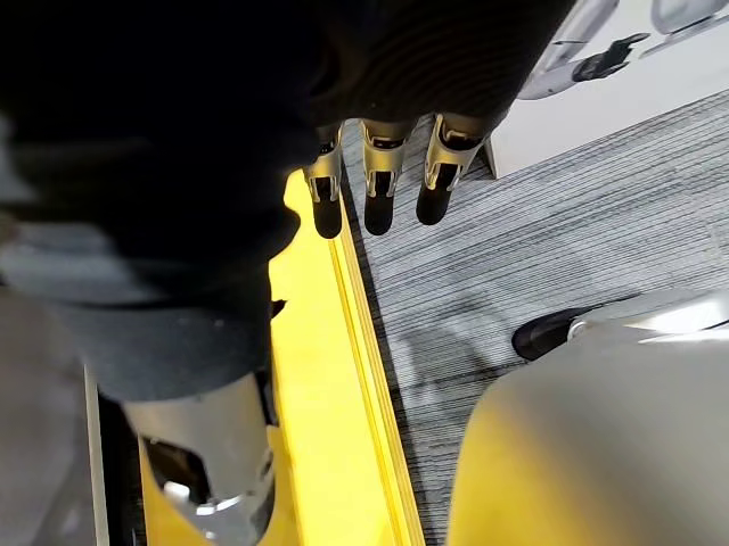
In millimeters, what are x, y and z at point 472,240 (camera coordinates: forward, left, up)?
(607, -208, 80)

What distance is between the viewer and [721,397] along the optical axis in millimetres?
124

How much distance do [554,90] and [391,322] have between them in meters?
0.428

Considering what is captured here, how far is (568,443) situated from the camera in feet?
0.422

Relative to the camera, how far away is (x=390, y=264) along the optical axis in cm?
67.2

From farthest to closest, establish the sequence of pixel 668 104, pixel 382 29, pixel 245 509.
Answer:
pixel 668 104, pixel 245 509, pixel 382 29

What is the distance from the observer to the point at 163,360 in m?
0.062

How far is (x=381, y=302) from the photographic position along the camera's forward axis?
67.3 cm

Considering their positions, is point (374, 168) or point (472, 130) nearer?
point (472, 130)

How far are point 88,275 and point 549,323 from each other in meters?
0.578

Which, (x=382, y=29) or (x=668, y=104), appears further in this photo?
(x=668, y=104)

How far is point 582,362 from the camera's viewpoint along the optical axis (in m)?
0.168

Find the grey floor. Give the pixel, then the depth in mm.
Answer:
(512, 261), 575 mm

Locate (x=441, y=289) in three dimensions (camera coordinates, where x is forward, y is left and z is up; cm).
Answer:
(62.3, -15.8, -0.6)

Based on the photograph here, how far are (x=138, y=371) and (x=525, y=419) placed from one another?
148 mm

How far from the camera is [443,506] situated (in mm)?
587

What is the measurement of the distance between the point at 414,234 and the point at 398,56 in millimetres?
606

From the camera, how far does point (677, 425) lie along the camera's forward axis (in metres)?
0.118
